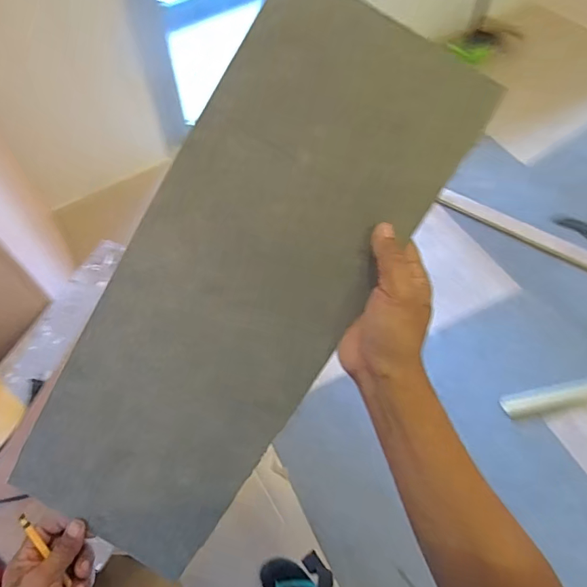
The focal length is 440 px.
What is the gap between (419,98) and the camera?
371mm

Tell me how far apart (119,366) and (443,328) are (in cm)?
143.7

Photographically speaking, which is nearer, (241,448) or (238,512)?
(241,448)

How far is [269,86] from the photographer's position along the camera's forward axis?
1.199 feet

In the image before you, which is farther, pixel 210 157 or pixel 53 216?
pixel 53 216

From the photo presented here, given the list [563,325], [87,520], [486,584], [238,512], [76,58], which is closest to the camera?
[486,584]

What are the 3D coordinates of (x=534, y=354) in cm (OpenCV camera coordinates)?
(79.6, 20.3, 157.8)

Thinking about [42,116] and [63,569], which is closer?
[63,569]

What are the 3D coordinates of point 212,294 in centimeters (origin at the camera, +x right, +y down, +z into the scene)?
(-7.6, 0.1, 40.1)

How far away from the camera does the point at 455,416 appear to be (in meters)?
1.530

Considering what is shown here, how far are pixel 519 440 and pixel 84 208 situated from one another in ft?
5.704

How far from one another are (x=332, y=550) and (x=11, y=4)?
1.881m

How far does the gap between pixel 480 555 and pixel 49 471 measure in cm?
39.8

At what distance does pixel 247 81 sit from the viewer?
364mm

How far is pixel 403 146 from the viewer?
37.8 centimetres

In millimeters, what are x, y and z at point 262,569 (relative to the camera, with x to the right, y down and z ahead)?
(-91, 762, 1236)

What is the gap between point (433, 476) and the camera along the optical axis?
1.165 ft

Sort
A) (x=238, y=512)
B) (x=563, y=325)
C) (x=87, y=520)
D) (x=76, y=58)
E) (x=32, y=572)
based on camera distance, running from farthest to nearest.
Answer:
(x=563, y=325) → (x=76, y=58) → (x=238, y=512) → (x=87, y=520) → (x=32, y=572)

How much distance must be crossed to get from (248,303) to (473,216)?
1.708 meters

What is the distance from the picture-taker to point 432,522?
364 mm

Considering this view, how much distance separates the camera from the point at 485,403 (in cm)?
148.7

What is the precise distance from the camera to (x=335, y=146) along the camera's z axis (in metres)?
0.379

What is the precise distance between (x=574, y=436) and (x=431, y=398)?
139.4 cm
